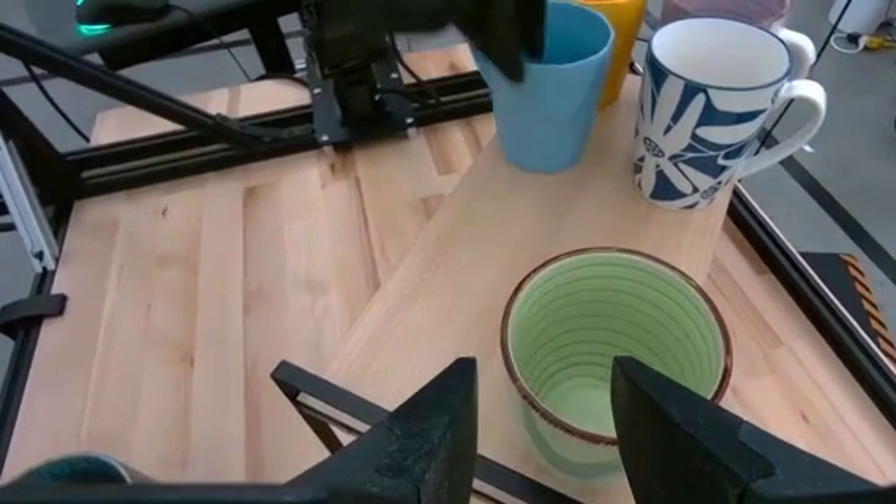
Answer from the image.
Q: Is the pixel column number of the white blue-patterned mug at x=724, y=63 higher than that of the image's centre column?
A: yes
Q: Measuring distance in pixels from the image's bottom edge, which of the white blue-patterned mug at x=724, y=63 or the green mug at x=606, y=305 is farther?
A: the white blue-patterned mug
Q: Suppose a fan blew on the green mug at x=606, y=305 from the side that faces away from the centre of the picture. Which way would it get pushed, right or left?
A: left
